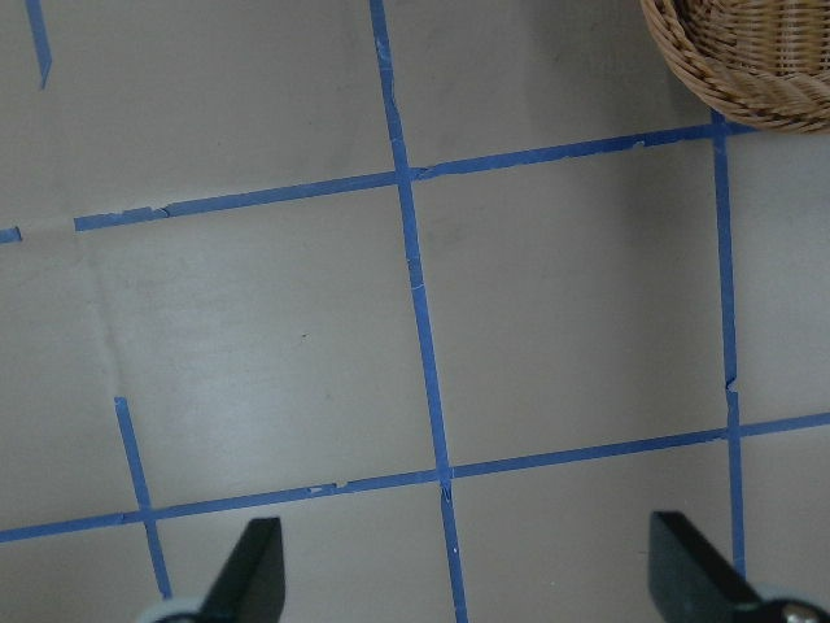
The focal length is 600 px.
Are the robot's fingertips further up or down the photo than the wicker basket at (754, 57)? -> Down.
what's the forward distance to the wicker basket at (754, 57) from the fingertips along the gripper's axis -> 28.5 centimeters.
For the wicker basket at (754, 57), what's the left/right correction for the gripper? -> Right: 22.1 centimeters.
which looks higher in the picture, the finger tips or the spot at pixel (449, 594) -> The finger tips.
